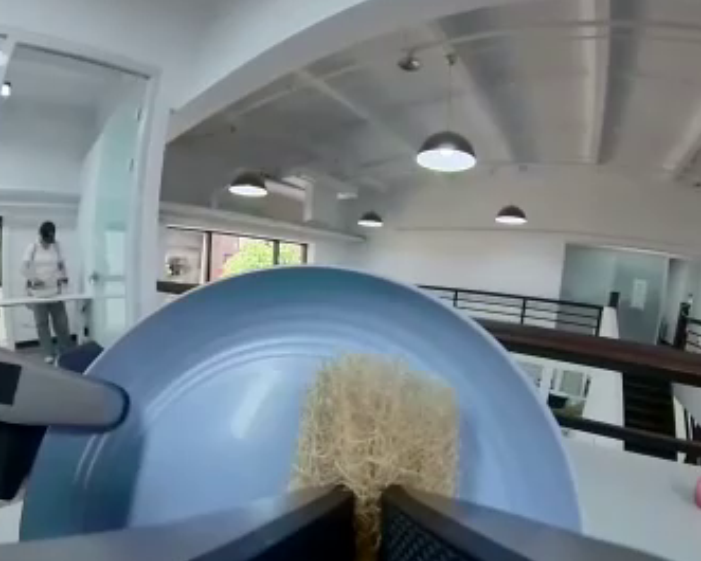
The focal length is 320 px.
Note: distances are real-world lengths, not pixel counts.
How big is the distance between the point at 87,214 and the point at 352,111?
3.557 meters

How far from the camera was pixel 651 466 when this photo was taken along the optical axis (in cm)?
43.5

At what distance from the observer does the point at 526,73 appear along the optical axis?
3.296m

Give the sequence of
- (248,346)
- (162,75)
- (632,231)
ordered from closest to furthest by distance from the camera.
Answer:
(248,346) → (162,75) → (632,231)

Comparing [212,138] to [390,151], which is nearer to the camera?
[212,138]

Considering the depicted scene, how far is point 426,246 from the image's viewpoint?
692.2 cm

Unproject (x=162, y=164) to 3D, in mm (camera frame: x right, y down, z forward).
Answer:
(-1243, -795, 1965)

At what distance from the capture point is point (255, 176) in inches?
171.74

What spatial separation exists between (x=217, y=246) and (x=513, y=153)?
5.621 m

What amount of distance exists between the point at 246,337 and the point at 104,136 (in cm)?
305.4

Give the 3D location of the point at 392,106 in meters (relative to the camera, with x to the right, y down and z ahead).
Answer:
(0.566, -2.487, 4.351)

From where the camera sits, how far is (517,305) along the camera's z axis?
5.876 m

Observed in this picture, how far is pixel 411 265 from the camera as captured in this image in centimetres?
711.1

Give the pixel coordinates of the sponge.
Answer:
(378, 424)

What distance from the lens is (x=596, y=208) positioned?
495.1 cm

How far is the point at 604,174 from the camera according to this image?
15.755 feet

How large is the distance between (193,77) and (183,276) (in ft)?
13.803

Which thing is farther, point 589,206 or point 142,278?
point 589,206
